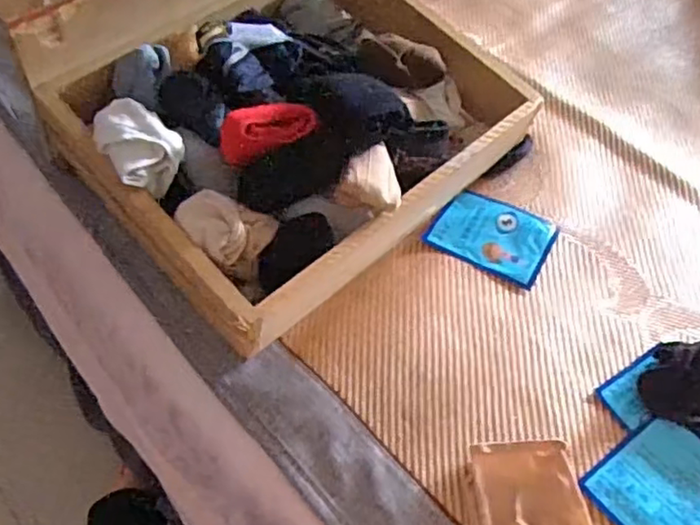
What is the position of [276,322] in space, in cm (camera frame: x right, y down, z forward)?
(-5.8, 4.7, 51.4)

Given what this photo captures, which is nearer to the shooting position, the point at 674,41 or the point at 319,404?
the point at 319,404

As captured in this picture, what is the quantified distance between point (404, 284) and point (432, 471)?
16.4 centimetres

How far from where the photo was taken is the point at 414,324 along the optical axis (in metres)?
0.56

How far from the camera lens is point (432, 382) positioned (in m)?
0.53

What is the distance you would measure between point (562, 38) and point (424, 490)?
614mm

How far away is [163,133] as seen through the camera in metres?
0.53

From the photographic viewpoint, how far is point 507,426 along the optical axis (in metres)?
0.51

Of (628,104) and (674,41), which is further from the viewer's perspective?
(674,41)

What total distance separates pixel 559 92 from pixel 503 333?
0.34 m

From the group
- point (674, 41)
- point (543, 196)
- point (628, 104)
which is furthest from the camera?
point (674, 41)

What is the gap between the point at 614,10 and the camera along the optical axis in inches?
34.79

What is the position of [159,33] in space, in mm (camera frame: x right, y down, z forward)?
(-178, -214, 599)

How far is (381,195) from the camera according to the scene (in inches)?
20.48

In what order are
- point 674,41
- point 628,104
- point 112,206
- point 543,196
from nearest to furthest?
point 112,206 < point 543,196 < point 628,104 < point 674,41

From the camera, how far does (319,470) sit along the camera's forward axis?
0.49 meters

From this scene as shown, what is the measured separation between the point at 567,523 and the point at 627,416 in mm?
109

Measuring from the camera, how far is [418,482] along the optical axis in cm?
48.5

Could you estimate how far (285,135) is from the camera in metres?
0.53

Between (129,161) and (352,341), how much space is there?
231 mm

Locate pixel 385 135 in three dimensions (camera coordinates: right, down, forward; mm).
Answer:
(31, -110, 563)

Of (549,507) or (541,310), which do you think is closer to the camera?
(549,507)

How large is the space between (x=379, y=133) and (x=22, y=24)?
0.30m
